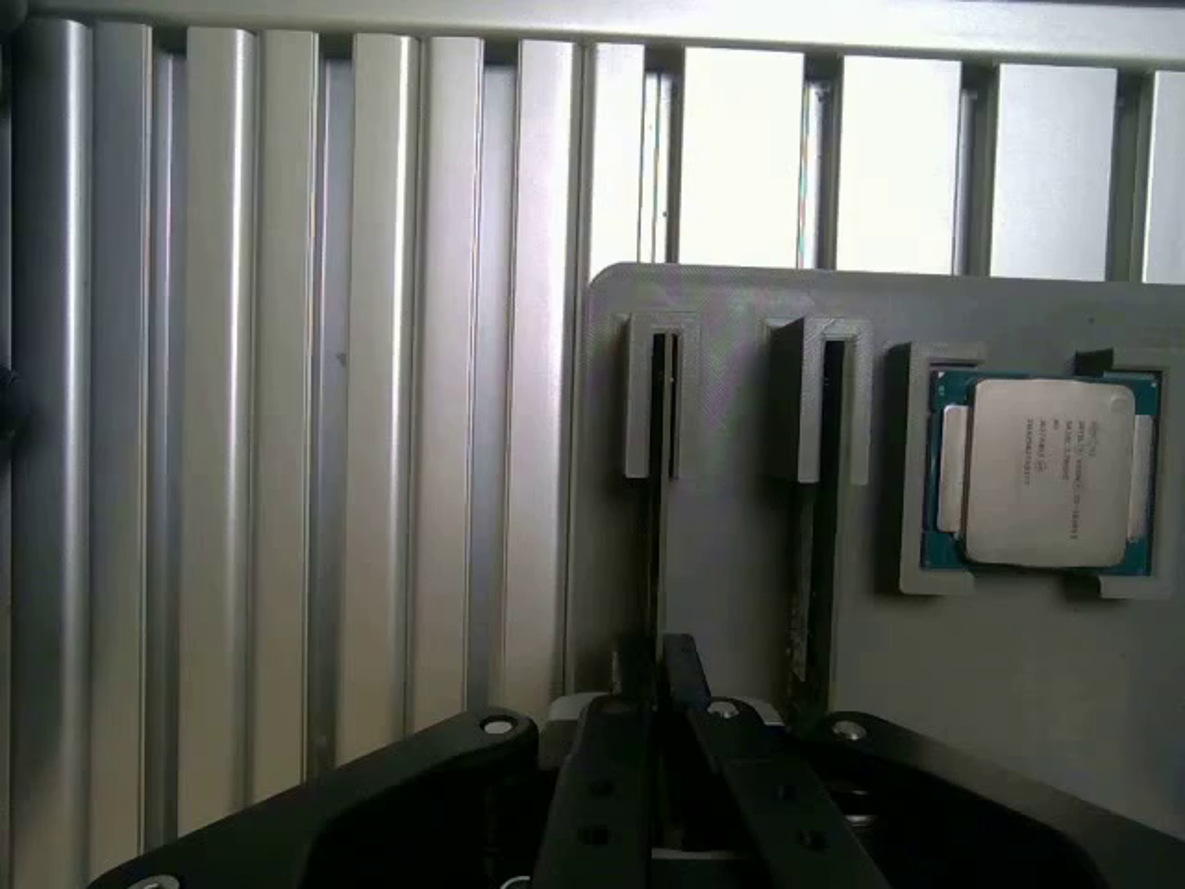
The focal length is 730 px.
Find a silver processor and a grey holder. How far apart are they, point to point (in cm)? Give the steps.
Silver processor: pixel (1050, 469), depth ≈ 16.1 cm
Grey holder: pixel (1037, 704), depth ≈ 17.7 cm
Gap across the image ≈ 5.9 cm
Depth gap = 17.7 - 16.1 = 1.6 cm
Straight-line distance = √(gap across the image² + depth gap²) = √(5.9² + 1.6²) = 6.1 cm
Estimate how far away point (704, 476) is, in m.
0.174
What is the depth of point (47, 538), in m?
0.178
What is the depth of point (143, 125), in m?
0.177
